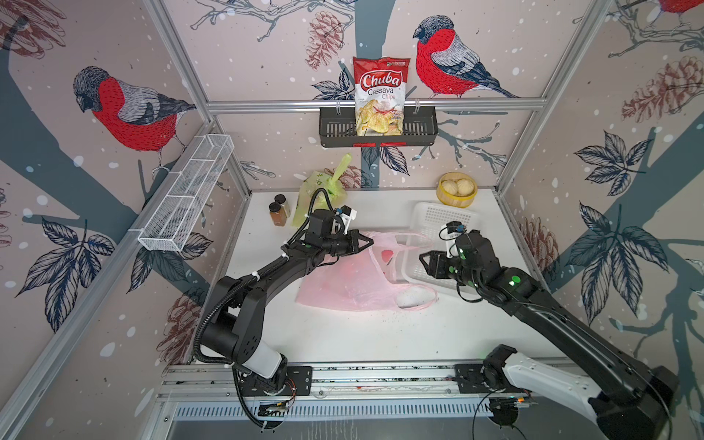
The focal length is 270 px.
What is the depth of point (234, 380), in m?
0.724
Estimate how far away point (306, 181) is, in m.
1.034
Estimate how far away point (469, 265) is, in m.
0.573
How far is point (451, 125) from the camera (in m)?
1.056
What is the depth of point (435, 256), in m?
0.665
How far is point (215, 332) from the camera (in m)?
0.453
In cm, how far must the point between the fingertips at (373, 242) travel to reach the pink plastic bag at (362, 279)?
13.3
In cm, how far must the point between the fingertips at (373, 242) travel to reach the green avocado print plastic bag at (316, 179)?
32.8
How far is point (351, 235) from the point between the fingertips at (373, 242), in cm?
10.9
